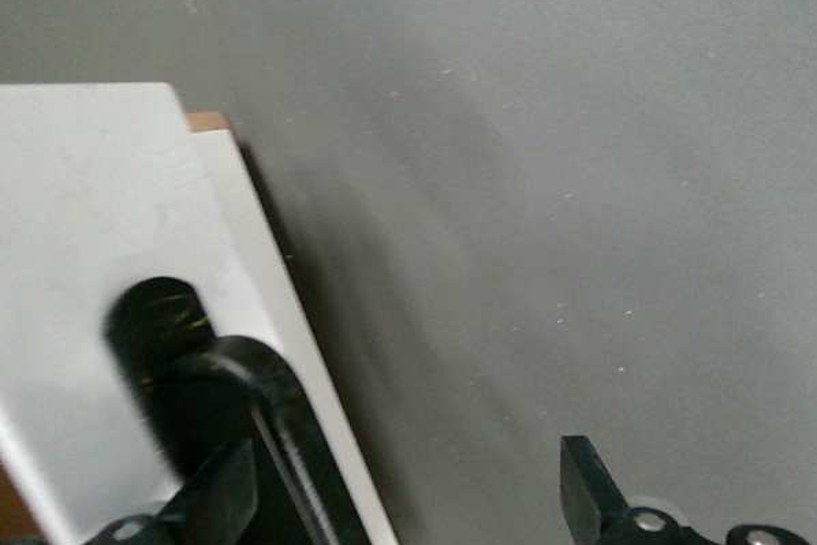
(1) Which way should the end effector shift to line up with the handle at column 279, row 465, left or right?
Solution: left
